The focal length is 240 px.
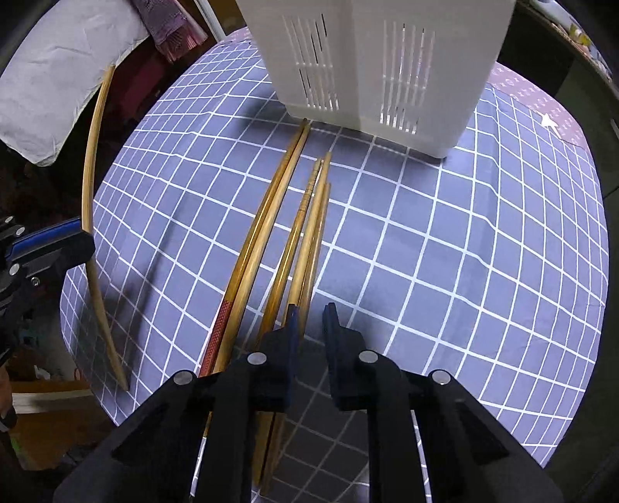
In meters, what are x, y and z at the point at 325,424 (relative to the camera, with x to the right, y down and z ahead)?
(0.011, 0.102, 0.118)

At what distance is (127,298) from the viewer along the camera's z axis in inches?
6.56

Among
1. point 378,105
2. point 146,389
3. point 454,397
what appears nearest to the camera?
point 454,397

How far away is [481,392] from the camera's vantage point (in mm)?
102

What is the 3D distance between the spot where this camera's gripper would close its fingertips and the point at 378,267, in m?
0.051

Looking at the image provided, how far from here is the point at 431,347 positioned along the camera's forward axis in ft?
0.386

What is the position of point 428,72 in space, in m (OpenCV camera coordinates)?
(0.060, -0.091, 0.080)

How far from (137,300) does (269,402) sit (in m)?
0.166

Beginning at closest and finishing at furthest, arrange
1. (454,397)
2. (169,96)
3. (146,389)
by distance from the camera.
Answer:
(454,397) → (146,389) → (169,96)

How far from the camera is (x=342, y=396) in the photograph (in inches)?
2.53

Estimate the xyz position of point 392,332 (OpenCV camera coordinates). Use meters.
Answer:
(0.048, 0.044, 0.125)

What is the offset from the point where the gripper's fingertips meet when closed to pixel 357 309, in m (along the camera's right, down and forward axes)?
(0.028, -0.006, 0.003)

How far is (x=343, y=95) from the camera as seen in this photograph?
127mm

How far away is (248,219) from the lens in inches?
6.25

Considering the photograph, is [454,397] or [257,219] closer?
[454,397]

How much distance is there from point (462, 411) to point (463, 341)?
80mm

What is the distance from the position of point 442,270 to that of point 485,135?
0.427ft

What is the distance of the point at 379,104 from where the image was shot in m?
0.121

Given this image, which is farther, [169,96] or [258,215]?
[169,96]

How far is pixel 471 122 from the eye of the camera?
0.471 ft

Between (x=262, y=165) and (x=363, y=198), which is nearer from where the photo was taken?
(x=363, y=198)

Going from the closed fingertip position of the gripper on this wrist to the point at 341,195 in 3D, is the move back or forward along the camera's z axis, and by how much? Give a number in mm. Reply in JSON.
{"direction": "forward", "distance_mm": 21}

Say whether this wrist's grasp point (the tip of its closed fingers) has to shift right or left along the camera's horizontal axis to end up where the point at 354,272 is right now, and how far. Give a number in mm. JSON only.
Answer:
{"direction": "right", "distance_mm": 27}

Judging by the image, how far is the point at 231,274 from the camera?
147mm

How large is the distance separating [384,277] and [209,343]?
4.64 inches

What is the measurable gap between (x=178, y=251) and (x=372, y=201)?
0.475 ft

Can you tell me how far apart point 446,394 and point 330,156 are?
15.5cm
